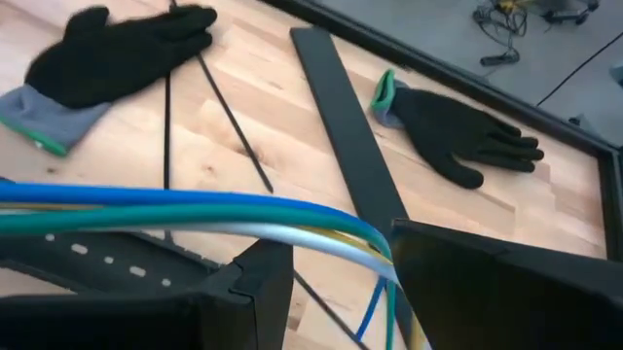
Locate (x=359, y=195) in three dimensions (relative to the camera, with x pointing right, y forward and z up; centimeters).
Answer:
(4.9, 32.7, -2.0)

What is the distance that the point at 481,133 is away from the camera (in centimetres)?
38.6

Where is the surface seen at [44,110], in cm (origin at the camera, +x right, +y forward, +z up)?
(-24.5, 28.4, 6.1)

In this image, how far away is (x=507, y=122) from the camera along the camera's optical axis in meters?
0.430

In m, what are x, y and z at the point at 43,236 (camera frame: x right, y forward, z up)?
(-0.218, 0.253, -0.049)

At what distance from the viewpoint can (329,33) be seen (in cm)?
41.7

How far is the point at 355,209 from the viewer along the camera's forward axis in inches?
12.82

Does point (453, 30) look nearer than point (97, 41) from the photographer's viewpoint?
No

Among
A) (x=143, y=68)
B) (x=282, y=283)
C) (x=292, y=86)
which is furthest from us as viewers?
(x=292, y=86)

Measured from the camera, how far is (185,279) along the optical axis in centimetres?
26.4

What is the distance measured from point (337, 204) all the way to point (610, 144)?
412mm

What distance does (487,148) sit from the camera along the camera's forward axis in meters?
0.380

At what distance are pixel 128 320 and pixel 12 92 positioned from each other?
0.366 metres

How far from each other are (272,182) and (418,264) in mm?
245

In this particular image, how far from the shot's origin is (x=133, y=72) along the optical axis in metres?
0.322

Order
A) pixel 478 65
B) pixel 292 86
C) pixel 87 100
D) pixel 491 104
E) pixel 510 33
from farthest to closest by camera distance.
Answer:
pixel 510 33 > pixel 478 65 > pixel 491 104 > pixel 292 86 > pixel 87 100

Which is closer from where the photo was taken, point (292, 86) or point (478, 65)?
point (292, 86)

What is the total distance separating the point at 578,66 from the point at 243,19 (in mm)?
2524

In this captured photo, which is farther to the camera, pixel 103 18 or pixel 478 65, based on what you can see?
pixel 478 65

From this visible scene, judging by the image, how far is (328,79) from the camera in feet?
1.257

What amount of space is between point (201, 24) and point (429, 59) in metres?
0.300

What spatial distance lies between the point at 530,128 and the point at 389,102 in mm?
227

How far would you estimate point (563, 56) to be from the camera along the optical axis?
2062 mm
